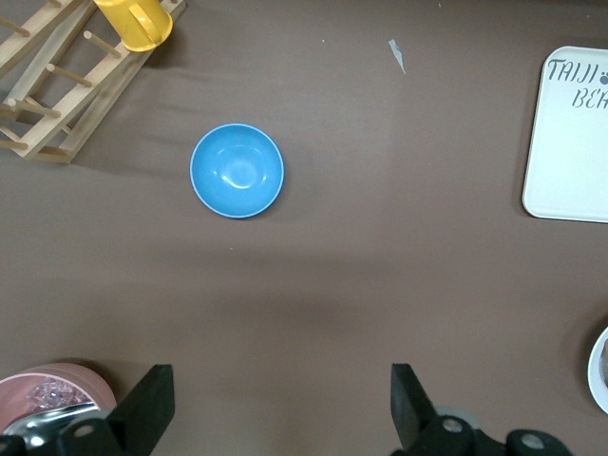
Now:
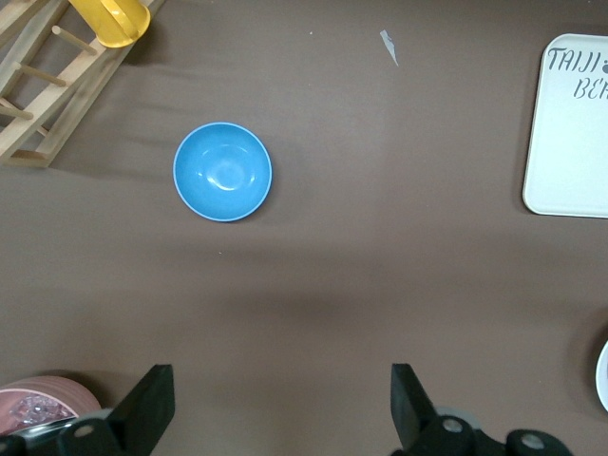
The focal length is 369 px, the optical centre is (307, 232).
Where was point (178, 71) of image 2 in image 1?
[196, 74]
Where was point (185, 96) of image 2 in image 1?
[202, 98]
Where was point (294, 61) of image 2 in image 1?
[307, 67]
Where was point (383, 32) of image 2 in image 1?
[391, 41]
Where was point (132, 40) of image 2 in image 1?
[155, 45]
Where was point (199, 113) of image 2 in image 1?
[215, 114]
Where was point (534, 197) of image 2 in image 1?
[533, 201]
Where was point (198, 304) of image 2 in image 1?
[209, 297]
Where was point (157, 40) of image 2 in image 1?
[176, 45]
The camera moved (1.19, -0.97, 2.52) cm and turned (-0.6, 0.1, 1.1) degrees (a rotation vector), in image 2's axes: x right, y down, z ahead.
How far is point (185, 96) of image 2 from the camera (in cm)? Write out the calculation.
In image 1: (202, 98)
Lens distortion: small
With the camera's turn undone = (202, 98) rotated by (0.6, -0.1, -1.1) degrees = (198, 96)
Parallax in x = 198 − 185 = 13 px
Pixels from centre = 198 − 307 = -109 px
Depth = (focal length × move right − pixels from centre × move ahead) ÷ parallax = (369 × 1.19 − (-109) × 2.52) ÷ 13 = (439.11 − (-274.68)) ÷ 13 = 713.79 ÷ 13 = 54.9 cm
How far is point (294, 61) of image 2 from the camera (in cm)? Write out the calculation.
In image 1: (307, 67)
Lens distortion: small
With the camera's turn undone = (307, 67) rotated by (0.6, -0.1, -1.1) degrees = (303, 62)
Parallax in x = 303 − 294 = 9 px, too small to triangulate
Depth ≈ 53.6 cm
